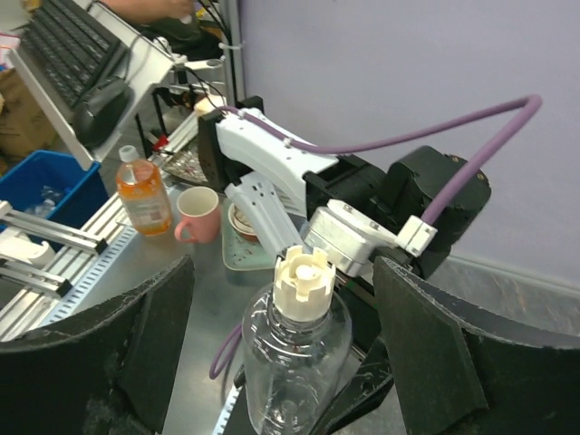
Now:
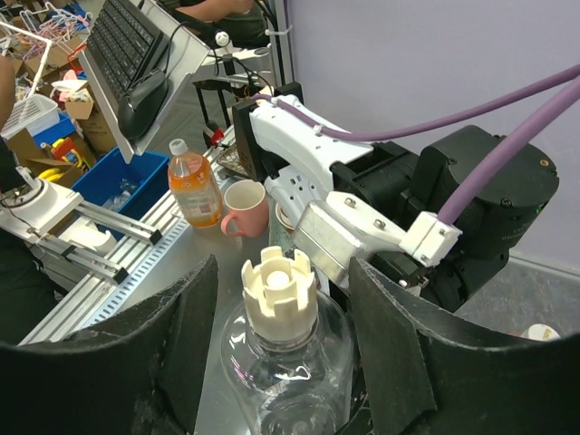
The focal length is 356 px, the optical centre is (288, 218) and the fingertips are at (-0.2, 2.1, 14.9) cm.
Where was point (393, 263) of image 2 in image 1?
[390, 255]
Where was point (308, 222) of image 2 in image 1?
[319, 225]
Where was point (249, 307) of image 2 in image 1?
[285, 294]
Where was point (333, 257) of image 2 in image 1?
[343, 253]
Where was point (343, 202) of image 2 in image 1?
[343, 208]
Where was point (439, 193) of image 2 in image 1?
[405, 199]
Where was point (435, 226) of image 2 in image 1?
[422, 226]
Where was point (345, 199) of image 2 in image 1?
[344, 206]
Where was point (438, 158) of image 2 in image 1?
[404, 171]
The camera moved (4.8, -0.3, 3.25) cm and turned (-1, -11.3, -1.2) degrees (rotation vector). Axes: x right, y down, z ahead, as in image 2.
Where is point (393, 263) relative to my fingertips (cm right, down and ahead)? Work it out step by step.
Match in image 1: (390, 255)
Lens distortion: small
Without the rotation = (390, 255) rotated by (1, 11.3, 1.2) degrees = (471, 255)
Shift in x = 471 - 393 = 78 px
Pixels from centre = 471 - 288 = 183 px
Depth = (focal length * move right - pixels from centre * move ahead) / shift = (356 * 4.8 - 183 * 3.25) / 78 = (1708.8 - 594.75) / 78 = 1114.05 / 78 = 14.3 cm
Right of the camera = (x - centre x) * depth / focal length = (393 - 288) * 14.3 / 356 = 4.2 cm
Down from the camera = (y - centre y) * depth / focal length = (263 - 218) * 14.3 / 356 = 1.8 cm
From the fingertips = (right, down, depth) - fingertips = (4.2, 1.8, 14.3) - (-0.2, 2.1, 14.9) = (4.4, -0.3, -0.6) cm
Between the fingers? maybe
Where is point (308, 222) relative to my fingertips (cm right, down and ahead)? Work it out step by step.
Match in image 1: (319, 225)
Lens distortion: small
Without the rotation = (319, 225) rotated by (1, 11.3, 1.2) degrees = (392, 220)
Shift in x = 392 - 308 = 84 px
Pixels from centre = 392 - 288 = 104 px
Depth = (focal length * move right - pixels from centre * move ahead) / shift = (356 * 4.8 - 104 * 3.25) / 84 = (1708.8 - 338) / 84 = 1370.8 / 84 = 16.3 cm
Right of the camera = (x - centre x) * depth / focal length = (308 - 288) * 16.3 / 356 = 0.9 cm
Down from the camera = (y - centre y) * depth / focal length = (222 - 218) * 16.3 / 356 = 0.2 cm
From the fingertips = (right, down, depth) - fingertips = (0.9, 0.2, 16.3) - (-0.2, 2.1, 14.9) = (1.1, -1.9, 1.4) cm
Between the fingers? no
